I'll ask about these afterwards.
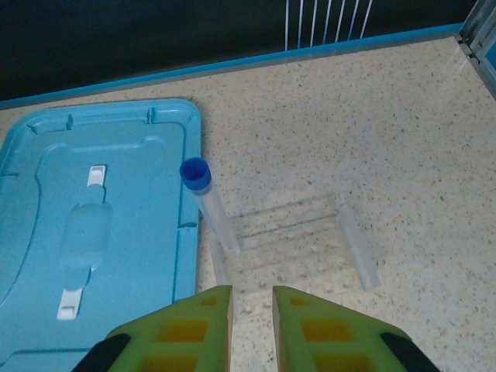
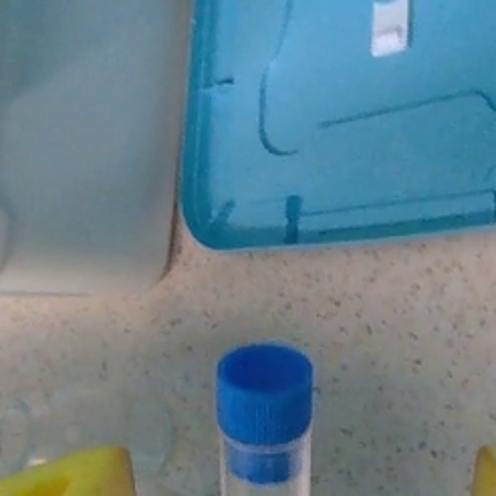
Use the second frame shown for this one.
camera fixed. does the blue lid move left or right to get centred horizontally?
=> Left
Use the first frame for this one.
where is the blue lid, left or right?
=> Left
